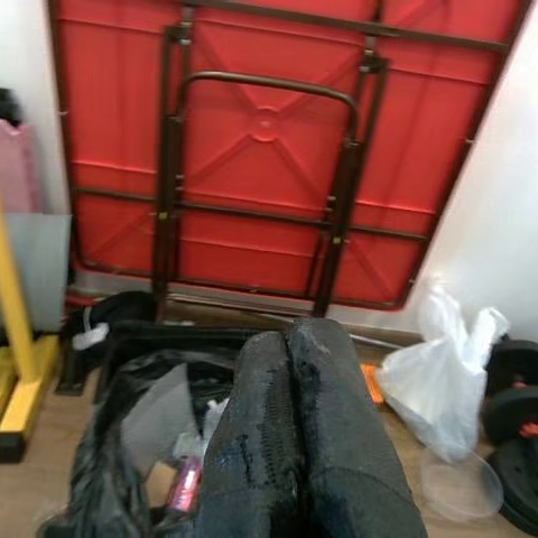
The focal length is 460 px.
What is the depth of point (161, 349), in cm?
87.9
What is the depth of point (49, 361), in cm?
110.1
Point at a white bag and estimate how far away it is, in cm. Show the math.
Pixel: (433, 381)
Edges: (413, 432), (485, 308)
Size in the image = sqrt((485 - 413)**2 + (432 - 308)**2) = 143 px
Physical size ~ 34.9 cm
Depth = focal length * physical size / size in the image = 460 * 34.9 / 143 = 112.3 cm
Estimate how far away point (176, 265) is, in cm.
113.3
